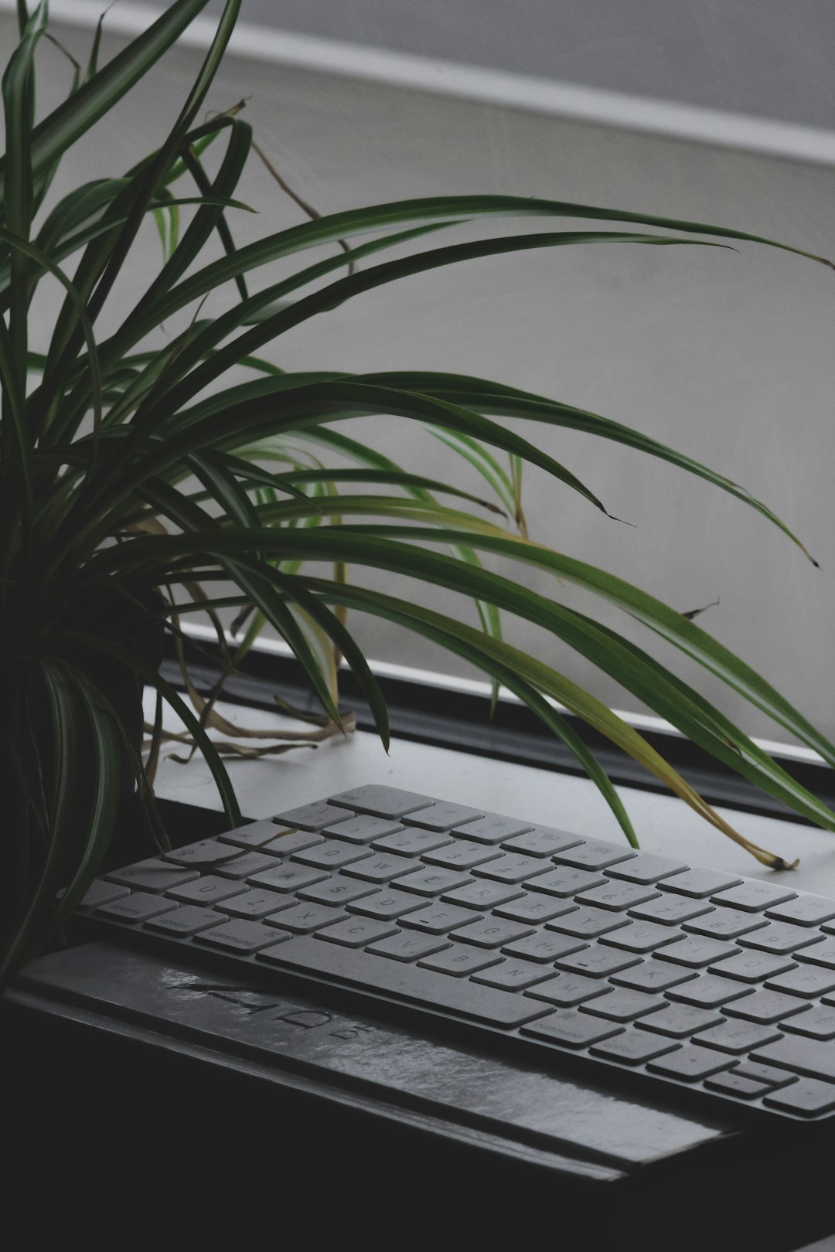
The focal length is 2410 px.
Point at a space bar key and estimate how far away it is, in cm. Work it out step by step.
Location: (403, 981)
Edge pixels: (266, 948), (541, 1015)
Apparent span = √((541 - 266)² + (1015 - 948)²) = 283 px
Actual span ≈ 8.0 cm
Depth = focal length · actual span / apparent span = 2410 · 8.0 / 283 = 68.1 cm
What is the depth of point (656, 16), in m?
0.894
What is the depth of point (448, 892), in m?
0.746
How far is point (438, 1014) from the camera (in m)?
0.663
